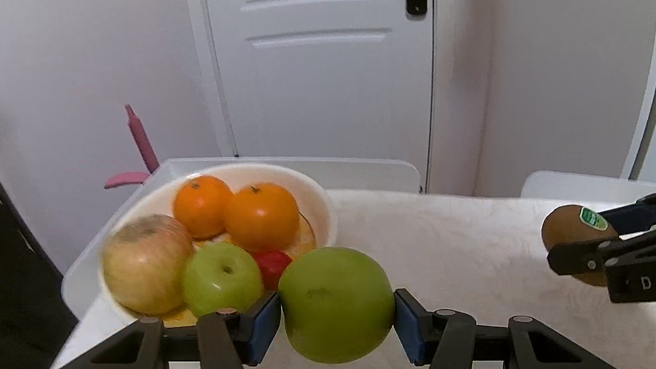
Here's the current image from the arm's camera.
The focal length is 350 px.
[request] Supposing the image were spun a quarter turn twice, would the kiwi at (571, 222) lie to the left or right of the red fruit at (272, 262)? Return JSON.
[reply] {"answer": "left"}
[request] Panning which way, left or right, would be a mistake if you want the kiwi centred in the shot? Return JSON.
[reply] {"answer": "left"}
